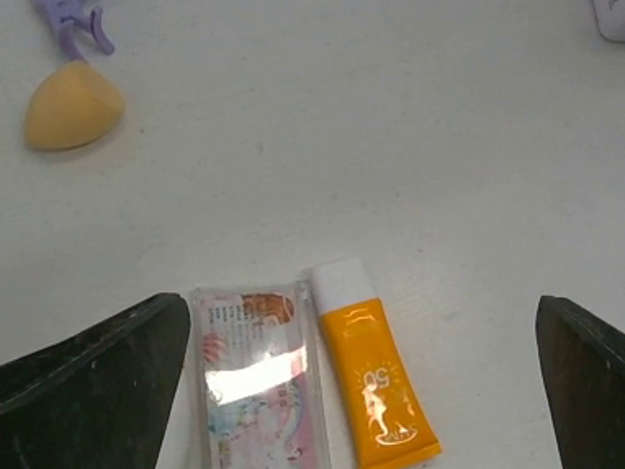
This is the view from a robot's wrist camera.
When a scanner sweeps this picture from top to bottom, does it reach the beige egg sponge later than the purple looped implement?

Yes.

To make the beige egg sponge bump the pink packet seen at (259, 399) by a sideways shove, should the shove go leftward or rightward, as the camera sees it?

Rightward.

Which way, right or left in the camera's view, would the pink packet seen at (259, 399) move if kicked on the side turned away from the beige egg sponge?

Left.

If the camera had to face away from the purple looped implement, which way would it rotate, left or right?

Right.

